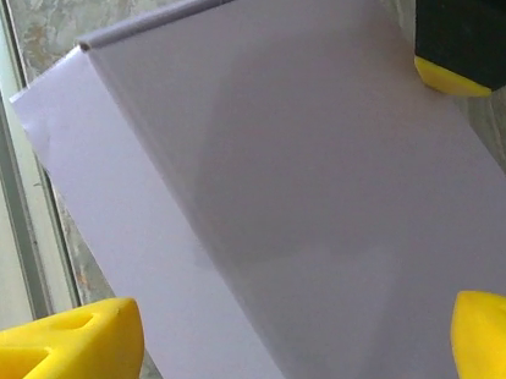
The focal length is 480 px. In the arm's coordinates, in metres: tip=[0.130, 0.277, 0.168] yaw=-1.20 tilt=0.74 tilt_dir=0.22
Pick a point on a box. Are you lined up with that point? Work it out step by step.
Box: pixel (303, 186)
Spot straight below the gripper: (269, 302)
Gap right in the image ≈ 0.014 m
Gap up in the image ≈ 0.042 m
Image right, in the arm's axes = (cos(yaw), sin(yaw)) = (cos(-1.20), sin(-1.20)) = (0.362, -0.932)
Image up, in the arm's axes = (-sin(yaw), cos(yaw)) = (0.932, 0.362)
Move = gap right × image right + gap up × image up = 0.014 × (0.362, -0.932) + 0.042 × (0.932, 0.362) = (0.044, 0.002) m
Target = tip + move = (0.130, 0.277) + (0.044, 0.002) = (0.174, 0.279) m
Length of the move = √(0.044² + 0.002²) = 0.044 m
Lined up (within 0.02 m)? 0.044 ≥ 0.02, so no
